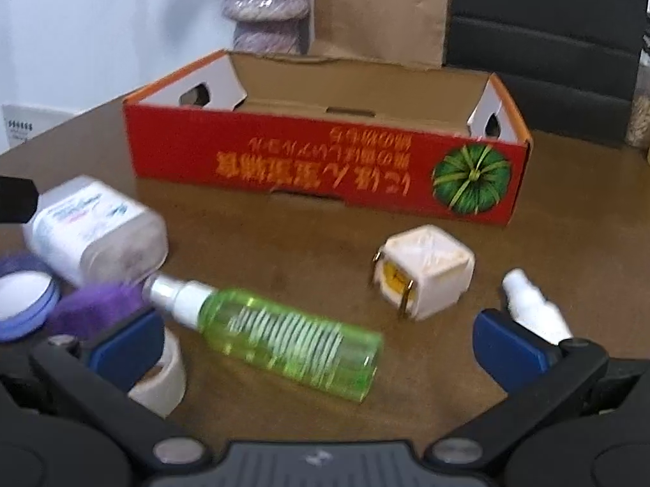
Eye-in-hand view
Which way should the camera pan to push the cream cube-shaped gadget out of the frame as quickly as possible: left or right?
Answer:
Left.
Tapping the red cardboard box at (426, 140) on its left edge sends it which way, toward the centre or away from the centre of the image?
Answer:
Away from the centre.
